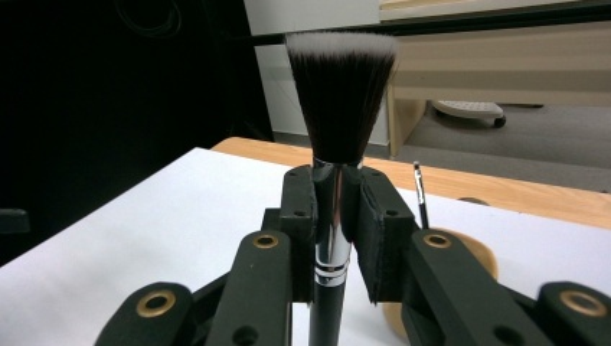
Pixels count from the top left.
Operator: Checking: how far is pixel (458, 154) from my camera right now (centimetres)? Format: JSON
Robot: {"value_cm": 157}
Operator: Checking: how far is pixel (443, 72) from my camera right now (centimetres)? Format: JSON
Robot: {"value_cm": 133}
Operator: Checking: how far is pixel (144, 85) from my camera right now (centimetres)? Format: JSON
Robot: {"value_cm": 131}
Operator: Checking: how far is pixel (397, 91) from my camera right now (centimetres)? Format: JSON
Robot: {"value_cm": 148}
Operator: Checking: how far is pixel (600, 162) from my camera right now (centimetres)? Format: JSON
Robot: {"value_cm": 134}
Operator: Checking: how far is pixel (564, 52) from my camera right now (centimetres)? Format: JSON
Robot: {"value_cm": 108}
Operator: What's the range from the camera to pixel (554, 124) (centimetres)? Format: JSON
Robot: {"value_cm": 165}
